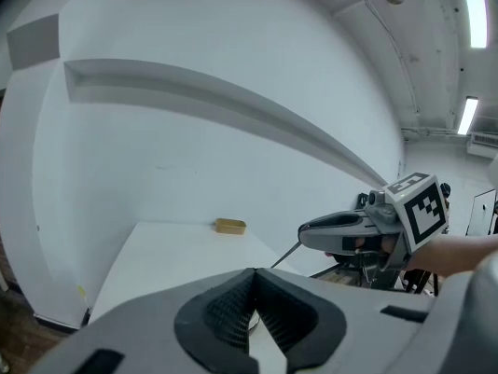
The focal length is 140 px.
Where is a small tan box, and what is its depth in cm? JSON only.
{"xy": [224, 225], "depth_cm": 73.5}
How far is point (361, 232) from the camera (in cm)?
14.2
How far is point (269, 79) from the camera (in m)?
0.62
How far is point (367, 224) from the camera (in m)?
0.15
